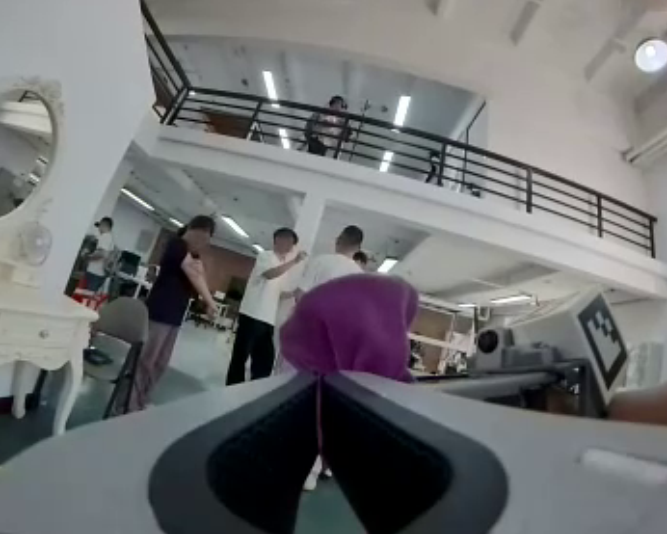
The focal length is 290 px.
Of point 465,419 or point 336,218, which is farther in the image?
point 336,218

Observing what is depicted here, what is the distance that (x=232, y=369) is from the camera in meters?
2.51

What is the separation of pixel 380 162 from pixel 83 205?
3110 mm

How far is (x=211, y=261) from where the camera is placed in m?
5.36

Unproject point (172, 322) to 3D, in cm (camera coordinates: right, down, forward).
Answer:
(-104.6, 38.7, 175.8)

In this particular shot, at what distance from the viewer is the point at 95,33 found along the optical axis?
857 millimetres

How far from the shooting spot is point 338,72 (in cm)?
417.8

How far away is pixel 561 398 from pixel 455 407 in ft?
0.38

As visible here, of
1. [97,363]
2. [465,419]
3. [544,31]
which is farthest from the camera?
[544,31]

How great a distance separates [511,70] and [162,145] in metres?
5.28

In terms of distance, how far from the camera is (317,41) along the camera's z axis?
3616 mm

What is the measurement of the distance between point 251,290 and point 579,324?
2.65 metres

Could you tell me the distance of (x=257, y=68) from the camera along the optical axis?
4.50 m

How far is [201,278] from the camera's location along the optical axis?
195.9 cm

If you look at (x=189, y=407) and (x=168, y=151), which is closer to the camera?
(x=189, y=407)

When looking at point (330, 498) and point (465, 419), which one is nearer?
point (465, 419)

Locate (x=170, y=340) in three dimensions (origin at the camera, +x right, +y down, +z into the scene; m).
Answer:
(-1.083, 0.515, 1.792)

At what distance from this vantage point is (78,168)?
3.647 ft

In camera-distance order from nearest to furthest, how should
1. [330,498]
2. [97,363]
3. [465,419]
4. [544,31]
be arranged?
[465,419]
[97,363]
[330,498]
[544,31]

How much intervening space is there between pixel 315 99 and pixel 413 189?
314.5 centimetres

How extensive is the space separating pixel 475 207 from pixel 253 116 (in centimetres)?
305.6

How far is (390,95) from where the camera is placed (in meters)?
4.34

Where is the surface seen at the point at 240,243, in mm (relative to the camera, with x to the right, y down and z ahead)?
(-1771, -421, 5336)
